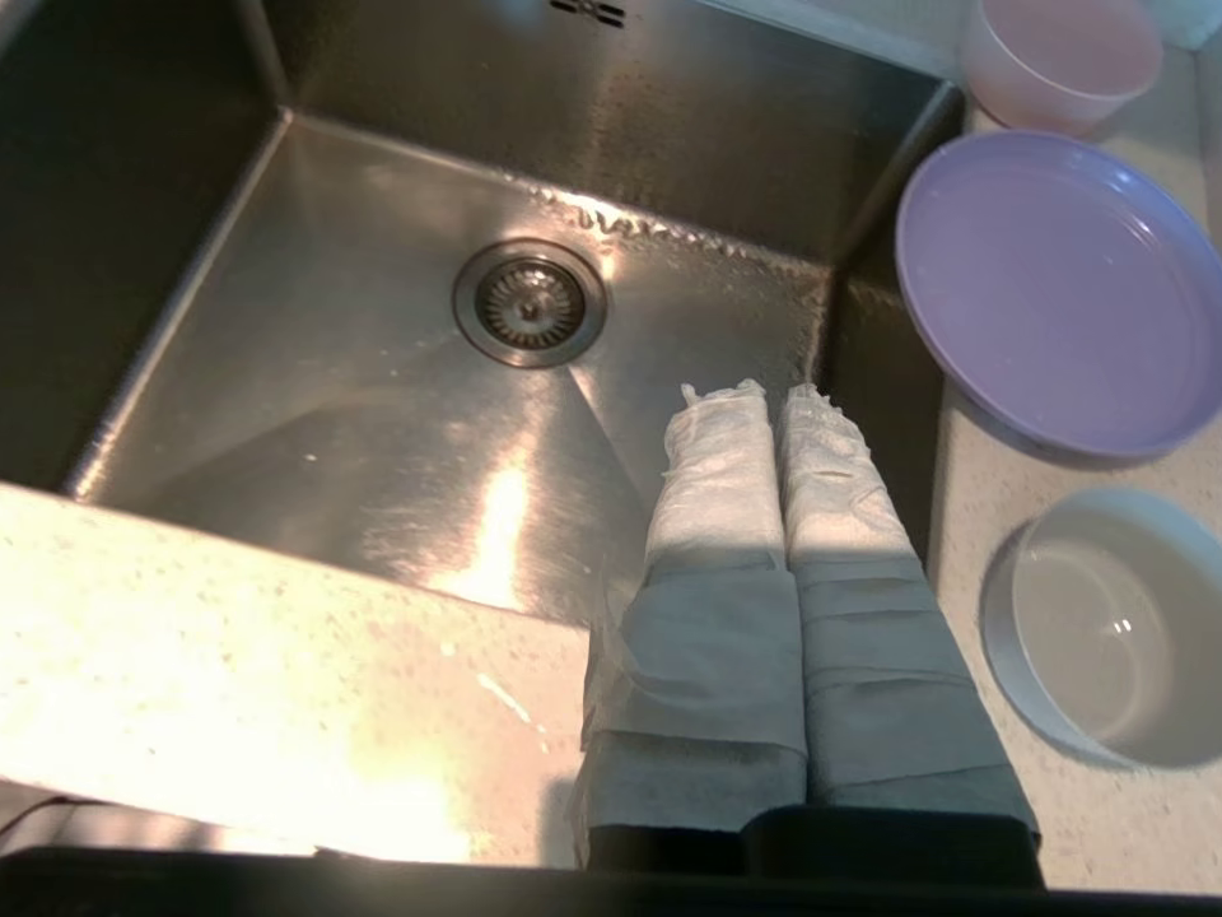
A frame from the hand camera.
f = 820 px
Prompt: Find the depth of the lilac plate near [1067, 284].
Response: 0.446 m

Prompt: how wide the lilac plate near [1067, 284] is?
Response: 0.198 m

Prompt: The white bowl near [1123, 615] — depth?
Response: 0.393 m

